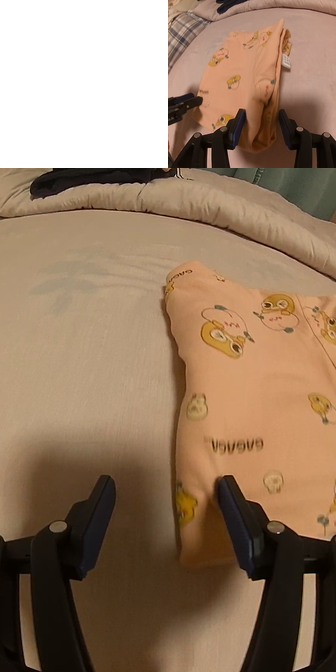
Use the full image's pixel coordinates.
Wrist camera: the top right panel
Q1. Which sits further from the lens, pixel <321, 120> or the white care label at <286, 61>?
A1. the white care label at <286, 61>

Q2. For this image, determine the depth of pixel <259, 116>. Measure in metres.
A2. 0.091 metres

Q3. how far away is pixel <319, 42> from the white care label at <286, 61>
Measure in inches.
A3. 4.7 inches

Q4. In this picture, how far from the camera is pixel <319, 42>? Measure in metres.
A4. 0.151 metres

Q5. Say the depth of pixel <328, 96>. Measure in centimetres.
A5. 9.9 centimetres

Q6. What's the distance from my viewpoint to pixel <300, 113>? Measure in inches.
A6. 4.1 inches

